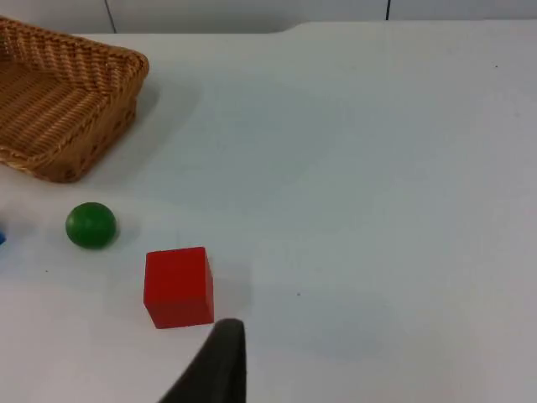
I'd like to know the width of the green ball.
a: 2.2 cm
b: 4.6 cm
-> b: 4.6 cm
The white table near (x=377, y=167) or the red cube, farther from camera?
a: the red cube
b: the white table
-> b: the white table
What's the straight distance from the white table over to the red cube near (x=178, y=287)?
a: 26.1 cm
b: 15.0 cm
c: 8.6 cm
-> a: 26.1 cm
